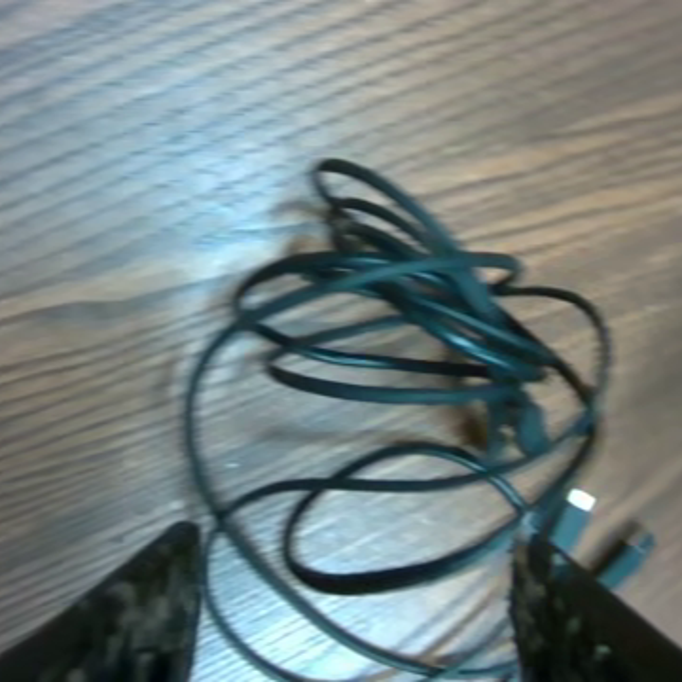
Operator: how far ahead of the gripper tips is the coil seen at (x=404, y=360) along its axis
Use centimeters. Return JSON.
Robot: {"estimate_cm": 14.1}
Operator: is the coil seen at (x=404, y=360) more right than the gripper fingers
Return JSON.
Robot: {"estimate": true}
